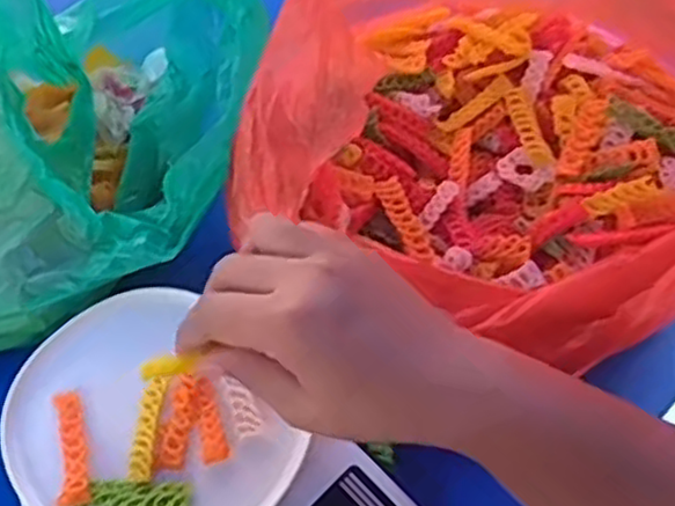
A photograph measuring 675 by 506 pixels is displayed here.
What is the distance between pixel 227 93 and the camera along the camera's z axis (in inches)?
19.09

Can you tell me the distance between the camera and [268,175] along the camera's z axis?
0.433 meters

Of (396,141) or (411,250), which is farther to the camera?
(396,141)

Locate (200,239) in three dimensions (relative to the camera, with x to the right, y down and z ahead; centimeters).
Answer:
(-8.3, -0.9, 47.7)

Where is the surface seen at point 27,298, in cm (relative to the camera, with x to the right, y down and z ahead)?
(-18.1, 2.6, 45.0)

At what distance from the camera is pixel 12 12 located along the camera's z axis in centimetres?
47.0

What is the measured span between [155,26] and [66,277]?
0.683ft

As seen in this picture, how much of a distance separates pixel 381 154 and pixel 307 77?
0.091m

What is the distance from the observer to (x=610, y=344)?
43.2cm

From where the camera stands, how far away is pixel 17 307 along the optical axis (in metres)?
0.456

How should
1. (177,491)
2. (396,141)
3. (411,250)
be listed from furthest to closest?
(396,141) > (411,250) > (177,491)

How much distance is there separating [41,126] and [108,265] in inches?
5.87

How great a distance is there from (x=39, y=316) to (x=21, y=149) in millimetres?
101

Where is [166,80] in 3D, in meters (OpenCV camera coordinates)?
(-0.116, -0.117, 0.525)

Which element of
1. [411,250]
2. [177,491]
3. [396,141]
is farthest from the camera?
[396,141]

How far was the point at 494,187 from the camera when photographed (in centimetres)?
50.6

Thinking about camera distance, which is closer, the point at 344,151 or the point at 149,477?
the point at 149,477

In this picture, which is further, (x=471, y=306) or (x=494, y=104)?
(x=494, y=104)

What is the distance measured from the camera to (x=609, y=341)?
17.00 inches

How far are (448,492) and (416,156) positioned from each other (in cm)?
20.8

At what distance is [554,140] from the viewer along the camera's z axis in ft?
1.679

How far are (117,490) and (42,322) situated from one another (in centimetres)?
12.3

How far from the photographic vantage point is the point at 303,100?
0.432 meters
